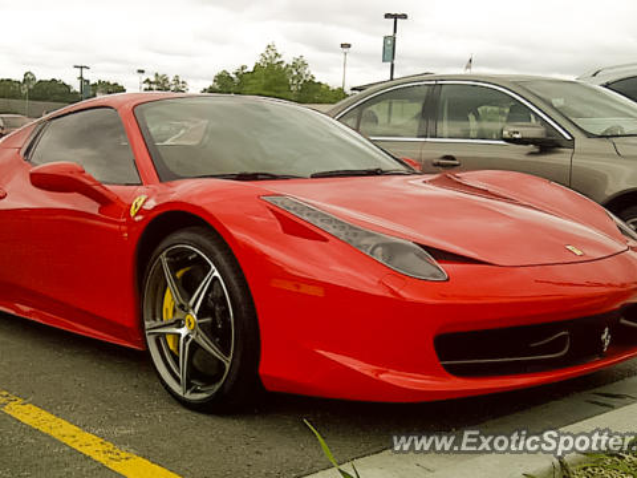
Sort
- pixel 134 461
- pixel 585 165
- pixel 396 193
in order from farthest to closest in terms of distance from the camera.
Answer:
pixel 585 165, pixel 396 193, pixel 134 461

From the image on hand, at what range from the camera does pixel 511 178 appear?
397cm

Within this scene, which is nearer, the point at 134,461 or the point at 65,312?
the point at 134,461

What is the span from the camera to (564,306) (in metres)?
2.74

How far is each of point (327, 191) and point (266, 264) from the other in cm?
60

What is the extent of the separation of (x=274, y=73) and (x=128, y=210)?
70521mm

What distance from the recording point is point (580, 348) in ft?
9.45

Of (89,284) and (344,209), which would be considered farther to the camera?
(89,284)

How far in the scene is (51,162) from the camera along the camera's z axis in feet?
12.8

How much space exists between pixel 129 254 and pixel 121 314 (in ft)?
0.87

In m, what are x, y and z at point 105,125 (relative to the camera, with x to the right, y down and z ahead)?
(-1.01, -0.54, 3.95)

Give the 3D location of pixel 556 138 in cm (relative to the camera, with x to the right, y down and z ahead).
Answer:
(153, -64, 546)

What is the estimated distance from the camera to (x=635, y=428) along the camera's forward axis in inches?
105

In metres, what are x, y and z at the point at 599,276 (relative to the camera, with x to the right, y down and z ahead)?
(0.96, 0.13, 2.93)

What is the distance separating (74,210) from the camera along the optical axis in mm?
3621

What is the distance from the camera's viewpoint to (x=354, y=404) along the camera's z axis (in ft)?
10.4

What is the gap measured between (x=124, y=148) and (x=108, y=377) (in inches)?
39.8

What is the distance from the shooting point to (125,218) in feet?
11.1

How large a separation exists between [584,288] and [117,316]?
1.82 meters

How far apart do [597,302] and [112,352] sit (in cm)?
225

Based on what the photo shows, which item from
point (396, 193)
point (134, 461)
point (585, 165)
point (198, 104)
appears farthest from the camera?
point (585, 165)

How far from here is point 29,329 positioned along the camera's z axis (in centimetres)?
444

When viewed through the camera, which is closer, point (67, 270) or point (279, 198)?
point (279, 198)
